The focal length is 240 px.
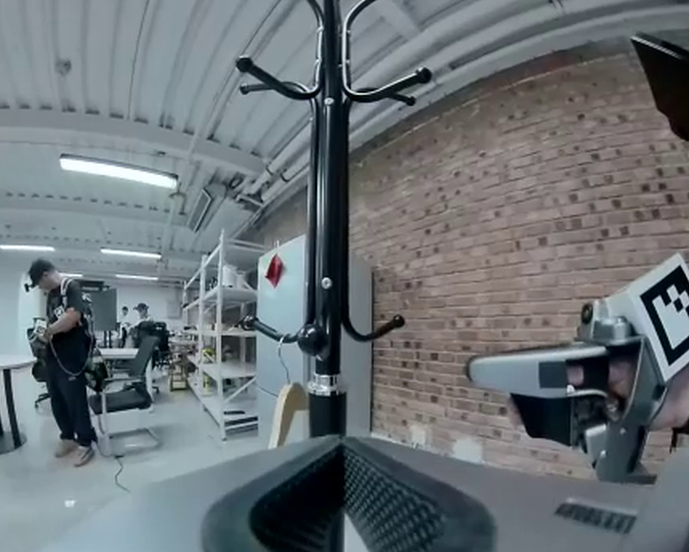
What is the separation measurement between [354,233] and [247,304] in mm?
1998

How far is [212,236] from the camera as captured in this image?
383.5cm

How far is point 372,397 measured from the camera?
145.6 cm

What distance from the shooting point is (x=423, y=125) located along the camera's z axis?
1.561 meters

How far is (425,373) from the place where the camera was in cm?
123.8

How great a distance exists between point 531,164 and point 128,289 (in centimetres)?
547.0

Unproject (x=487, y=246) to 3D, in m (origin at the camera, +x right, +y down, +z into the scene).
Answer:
(0.712, -0.168, 1.128)

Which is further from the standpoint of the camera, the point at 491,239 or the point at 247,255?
the point at 247,255

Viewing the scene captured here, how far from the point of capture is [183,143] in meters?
2.043

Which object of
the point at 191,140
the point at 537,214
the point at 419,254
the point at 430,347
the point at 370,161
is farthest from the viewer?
the point at 191,140

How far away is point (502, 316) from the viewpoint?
1015 mm

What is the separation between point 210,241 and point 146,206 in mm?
1222

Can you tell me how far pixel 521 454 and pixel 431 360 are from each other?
2.181ft

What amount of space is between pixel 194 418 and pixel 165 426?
363 mm

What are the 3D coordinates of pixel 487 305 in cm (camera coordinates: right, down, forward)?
(69.9, 12.4, 107.7)

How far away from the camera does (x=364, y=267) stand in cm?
154.3

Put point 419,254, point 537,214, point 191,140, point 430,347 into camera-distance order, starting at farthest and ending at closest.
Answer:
1. point 191,140
2. point 419,254
3. point 430,347
4. point 537,214

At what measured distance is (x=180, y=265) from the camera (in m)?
4.187

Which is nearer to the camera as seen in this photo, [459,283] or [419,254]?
[459,283]

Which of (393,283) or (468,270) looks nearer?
(468,270)

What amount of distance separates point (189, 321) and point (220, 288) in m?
2.515

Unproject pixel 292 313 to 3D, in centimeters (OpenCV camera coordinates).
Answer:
(-26.3, 18.5, 118.6)

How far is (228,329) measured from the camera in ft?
7.523
